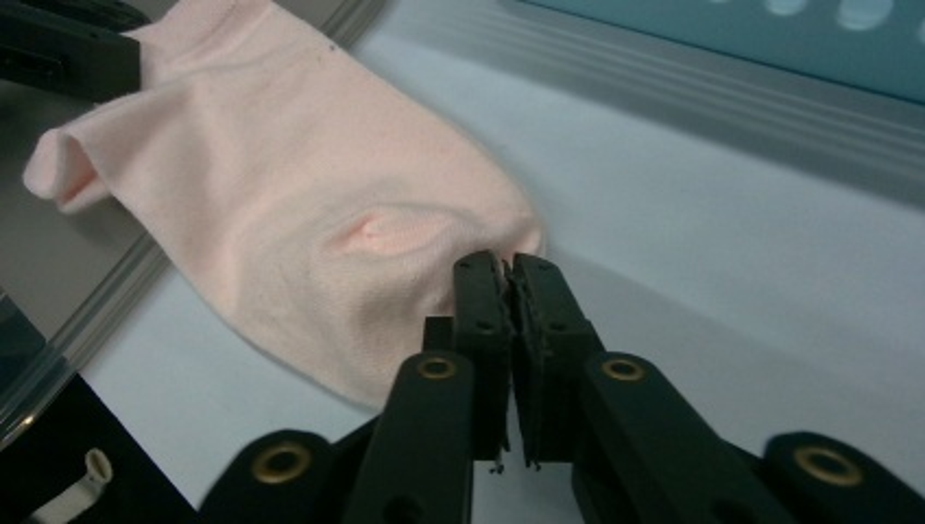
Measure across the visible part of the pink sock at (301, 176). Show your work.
Physical span ≈ 8.1 cm
Endpoints: (213, 306), (373, 73)
Span in the image = √((373 − 213)² + (306 − 73)²) = 283 px
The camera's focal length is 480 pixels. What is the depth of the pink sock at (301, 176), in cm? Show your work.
Distance from the camera = focal length × physical span / span in the image = 480 × 8.1 / 283 = 13.7 cm
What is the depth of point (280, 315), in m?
0.113
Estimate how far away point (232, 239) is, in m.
0.130
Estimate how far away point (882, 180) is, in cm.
10.7
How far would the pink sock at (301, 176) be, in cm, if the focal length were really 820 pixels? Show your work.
Distance from the camera = focal length × physical span / span in the image = 820 × 8.1 / 283 = 23.5 cm
